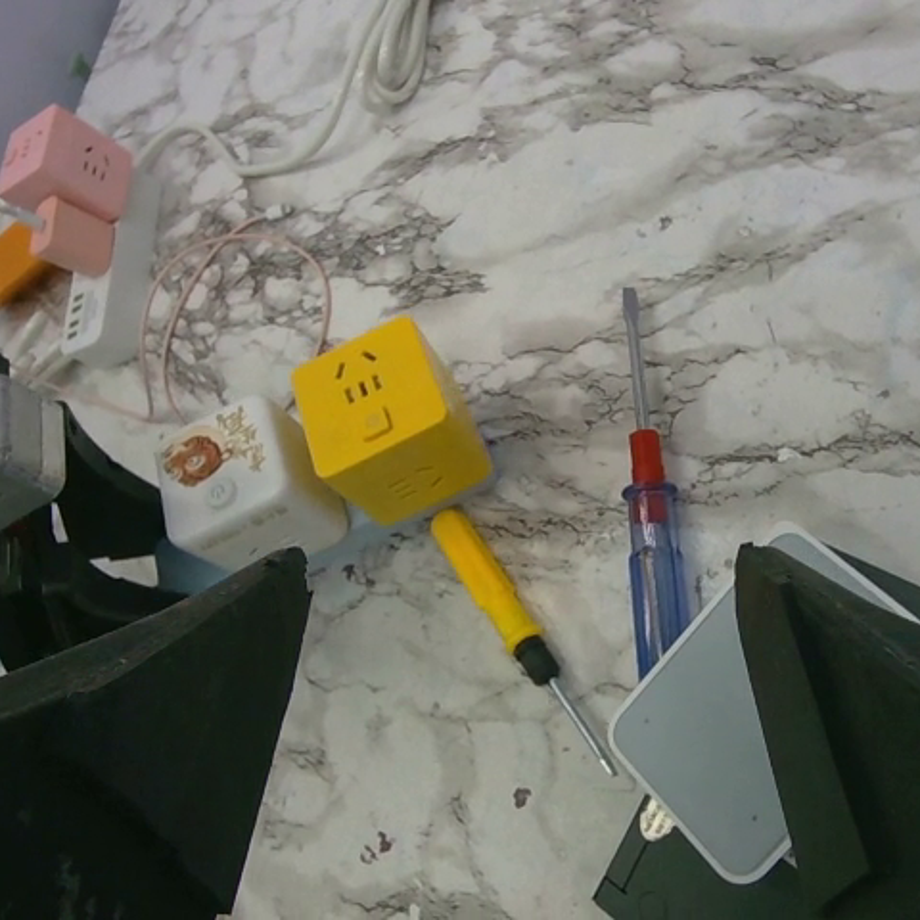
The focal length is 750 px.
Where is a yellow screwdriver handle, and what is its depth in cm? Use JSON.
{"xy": [464, 547], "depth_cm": 35.5}
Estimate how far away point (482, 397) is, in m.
0.395
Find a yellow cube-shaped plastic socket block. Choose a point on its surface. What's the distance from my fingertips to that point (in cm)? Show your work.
Where the fingertips would meet: pixel (524, 564), depth ~ 14.9 cm
Yellow cube-shaped plastic socket block: pixel (397, 445), depth ~ 29.9 cm
Forward = object depth - fingertip depth = 29.9 - 14.9 = 15.0 cm
Right of the fingertips ~ -5.6 cm
Down from the fingertips ~ -2.7 cm
Straight-line distance = sqrt(forward**2 + right**2 + down**2) = sqrt(15.0**2 + (-5.6)**2 + (-2.7)**2) = 16.2 cm
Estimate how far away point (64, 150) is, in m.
0.522
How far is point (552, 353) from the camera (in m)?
0.380
